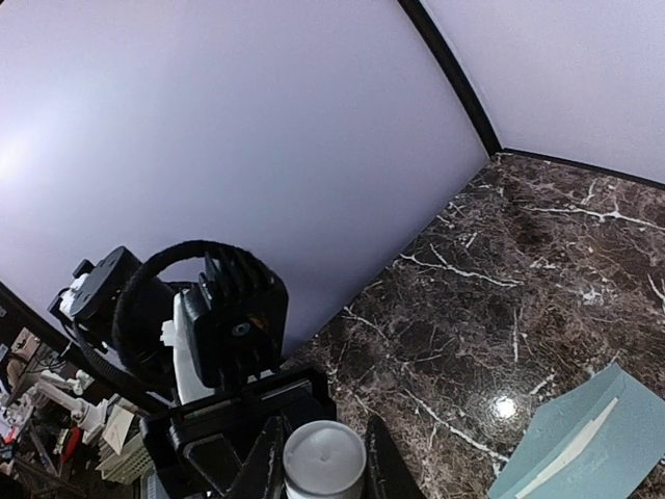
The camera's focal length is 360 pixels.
Distance of the spot at (182, 235) from the lens? I need it in centimetres. The spot at (182, 235) sits 62.0 cm from the camera.
Estimate the camera's range to the spot at (407, 256). I need it in centimetres. The spot at (407, 256) sits 71.7 cm from the camera.
Distance of the spot at (615, 86) from the lens? I need it in centimetres. The z-distance from the camera to the spot at (615, 86) is 38.3 cm.
